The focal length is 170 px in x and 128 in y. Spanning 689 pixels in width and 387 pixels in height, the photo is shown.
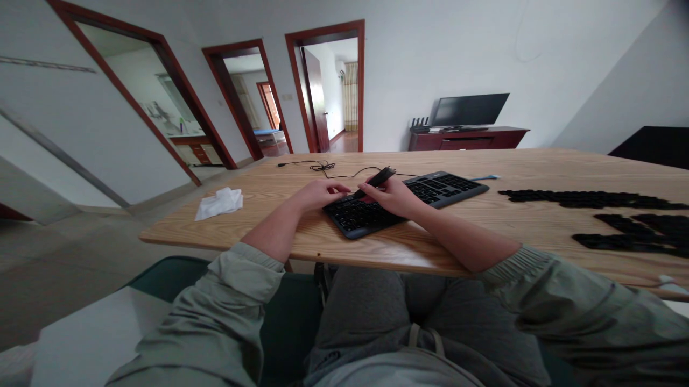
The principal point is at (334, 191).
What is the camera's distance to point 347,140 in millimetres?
6065

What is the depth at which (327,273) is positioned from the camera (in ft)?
1.852

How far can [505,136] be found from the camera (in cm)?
193.7

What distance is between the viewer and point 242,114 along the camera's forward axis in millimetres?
2749

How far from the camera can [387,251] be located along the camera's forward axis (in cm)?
28.2

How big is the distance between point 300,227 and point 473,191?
438 millimetres

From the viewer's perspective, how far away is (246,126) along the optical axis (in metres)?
2.827

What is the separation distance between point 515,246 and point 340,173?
1.588 ft

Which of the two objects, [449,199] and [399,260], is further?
[449,199]

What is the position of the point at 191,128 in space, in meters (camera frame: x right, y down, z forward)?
(-2.539, -1.485, 2.958)

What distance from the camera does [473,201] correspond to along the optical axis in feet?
1.283

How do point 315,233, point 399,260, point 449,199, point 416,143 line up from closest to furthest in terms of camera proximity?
1. point 399,260
2. point 315,233
3. point 449,199
4. point 416,143

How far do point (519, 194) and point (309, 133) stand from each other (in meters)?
2.759

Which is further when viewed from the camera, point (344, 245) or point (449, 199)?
point (449, 199)

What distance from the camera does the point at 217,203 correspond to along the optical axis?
1.499ft

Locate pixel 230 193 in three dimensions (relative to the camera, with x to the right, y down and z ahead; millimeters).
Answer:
(-307, 7, 495)

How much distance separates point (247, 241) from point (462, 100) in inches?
109.52

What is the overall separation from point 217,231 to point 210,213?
9.9 centimetres

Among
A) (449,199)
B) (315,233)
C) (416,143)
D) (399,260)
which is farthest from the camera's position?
(416,143)

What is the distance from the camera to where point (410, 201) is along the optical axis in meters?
0.279

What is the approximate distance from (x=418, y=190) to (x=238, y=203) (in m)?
0.479

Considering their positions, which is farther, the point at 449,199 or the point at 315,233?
the point at 449,199

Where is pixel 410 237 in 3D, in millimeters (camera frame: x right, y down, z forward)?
(141, 112, 305)
